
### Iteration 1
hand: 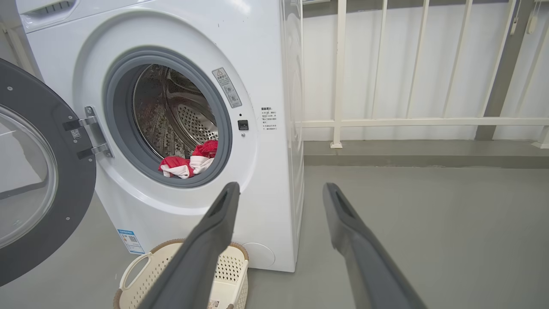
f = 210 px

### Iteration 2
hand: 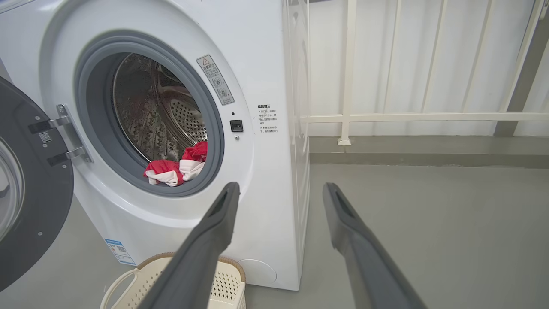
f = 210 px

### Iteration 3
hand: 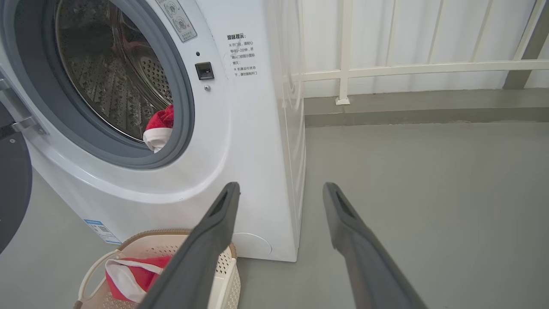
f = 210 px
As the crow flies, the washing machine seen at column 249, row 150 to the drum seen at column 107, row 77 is 23.1in.
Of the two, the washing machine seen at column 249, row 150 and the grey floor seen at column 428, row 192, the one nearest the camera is the washing machine.
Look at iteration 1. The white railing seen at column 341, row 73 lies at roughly 47.3in from the camera.
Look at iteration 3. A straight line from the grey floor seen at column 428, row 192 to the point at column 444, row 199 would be 1.9in long.
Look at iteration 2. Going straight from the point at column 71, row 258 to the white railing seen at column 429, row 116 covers 69.6in.
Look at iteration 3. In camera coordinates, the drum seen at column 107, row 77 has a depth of 24.1in.
